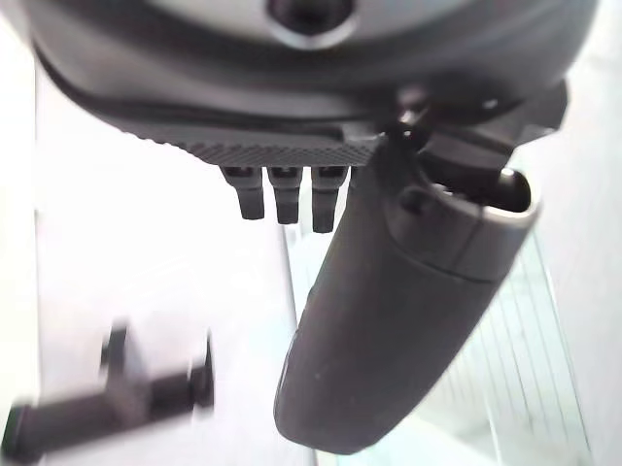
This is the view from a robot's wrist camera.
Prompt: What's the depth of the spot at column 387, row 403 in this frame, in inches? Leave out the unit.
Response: 3.5

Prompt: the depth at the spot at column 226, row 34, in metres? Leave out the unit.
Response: 0.042

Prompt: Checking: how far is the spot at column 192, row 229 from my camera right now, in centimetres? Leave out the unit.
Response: 41.6

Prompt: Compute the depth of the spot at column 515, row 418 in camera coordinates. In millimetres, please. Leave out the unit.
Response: 243

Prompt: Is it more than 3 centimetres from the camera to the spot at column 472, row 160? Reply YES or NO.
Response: YES.

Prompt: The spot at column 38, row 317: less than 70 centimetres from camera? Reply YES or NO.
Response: YES.

